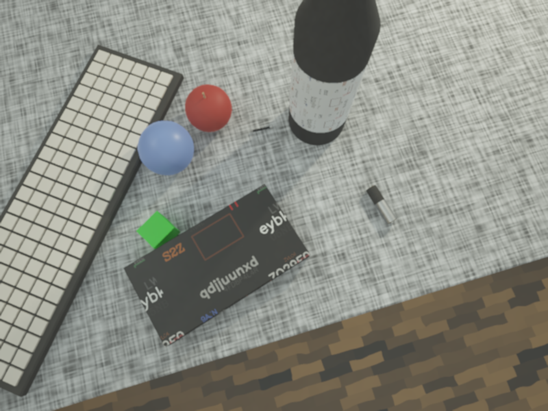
Which is nearer in depth, point (370, 83) or point (300, 110)?
[a] point (300, 110)
[b] point (370, 83)
-> [a]
distance camera the keyboard @ (72, 202)
[a] 9.1 inches
[b] 13.0 inches
[c] 18.7 inches
[d] 6.3 inches
-> [c]
What's the range from the camera to the block @ (157, 230)?
[a] 10.4 inches
[b] 17.8 inches
-> [b]
please estimate depth for the ball @ (166, 148)
[a] 12.4 inches
[b] 17.4 inches
[c] 24.6 inches
[d] 8.8 inches
-> [b]
Quick one: depth of the box @ (215, 264)?
[a] 5.5 inches
[b] 17.6 inches
[c] 9.8 inches
[d] 3.0 inches
-> [b]
